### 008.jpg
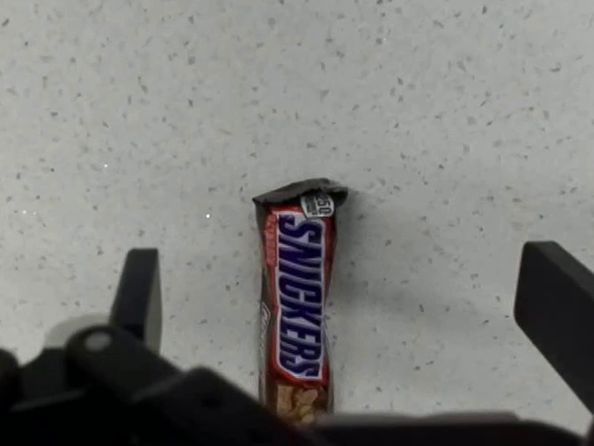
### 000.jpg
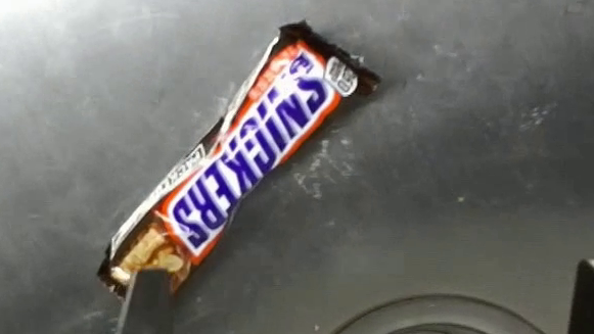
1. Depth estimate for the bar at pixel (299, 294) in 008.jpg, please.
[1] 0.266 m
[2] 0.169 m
[1]
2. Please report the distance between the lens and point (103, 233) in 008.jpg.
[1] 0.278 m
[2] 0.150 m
[1]
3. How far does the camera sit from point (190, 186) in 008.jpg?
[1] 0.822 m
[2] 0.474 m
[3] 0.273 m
[3]
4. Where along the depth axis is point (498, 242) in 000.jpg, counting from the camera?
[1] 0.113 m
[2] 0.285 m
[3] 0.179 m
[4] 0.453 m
[2]
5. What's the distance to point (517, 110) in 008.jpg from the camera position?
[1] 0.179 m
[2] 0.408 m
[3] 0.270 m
[3]
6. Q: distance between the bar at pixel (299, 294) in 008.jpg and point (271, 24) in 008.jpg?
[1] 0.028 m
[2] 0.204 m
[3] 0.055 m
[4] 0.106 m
[4]
